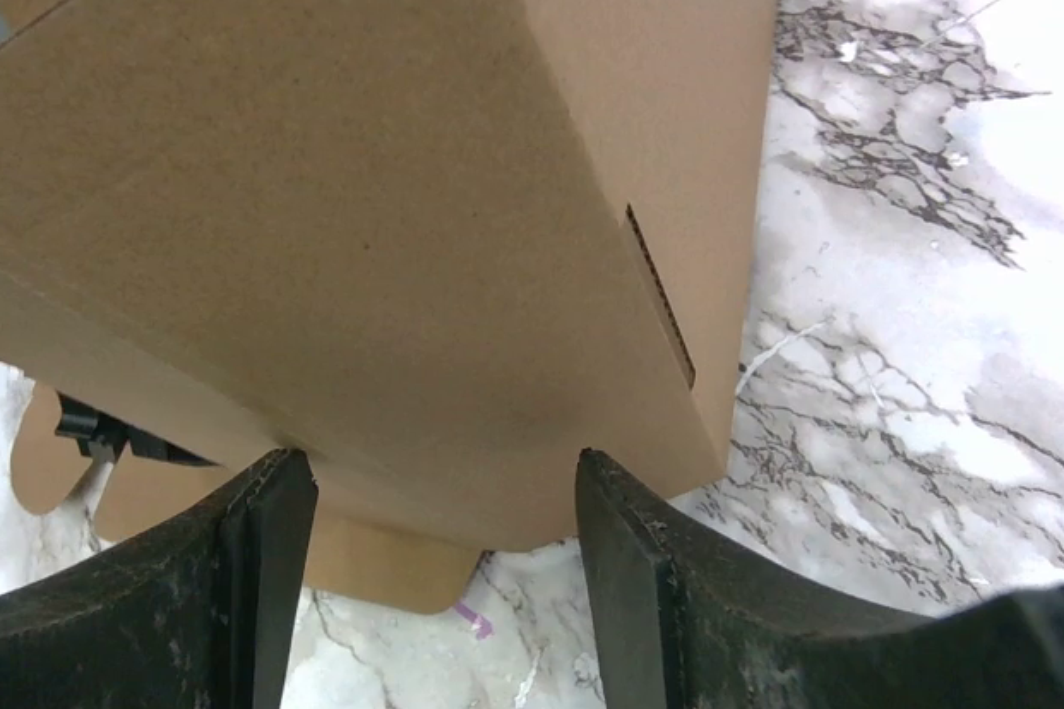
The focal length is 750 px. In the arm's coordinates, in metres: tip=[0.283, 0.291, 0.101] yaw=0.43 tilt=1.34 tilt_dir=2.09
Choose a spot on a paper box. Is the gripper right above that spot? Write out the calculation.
Paper box: pixel (324, 202)
Spot straight below the gripper: (510, 518)
Offset right in the image ≈ 0.013 m (as if seen from straight overhead; perspective puts the point's pixel left of the landing spot)
Offset up in the image ≈ 0.012 m
Image right, in the arm's axes = (cos(yaw), sin(yaw)) = (cos(0.43), sin(0.43)) = (0.909, 0.417)
Image up, in the arm's axes = (-sin(yaw), cos(yaw)) = (-0.417, 0.909)
Move = offset right * image right + offset up * image up = 0.013 * (0.909, 0.417) + 0.012 * (-0.417, 0.909) = (0.007, 0.016) m
Goal = tip + move = (0.283, 0.291) + (0.007, 0.016) = (0.290, 0.307) m
Distance to move = sqrt(0.007^2 + 0.016^2) = 0.017 m
Lined up (within 0.02 m)? 0.017 < 0.02, so yes
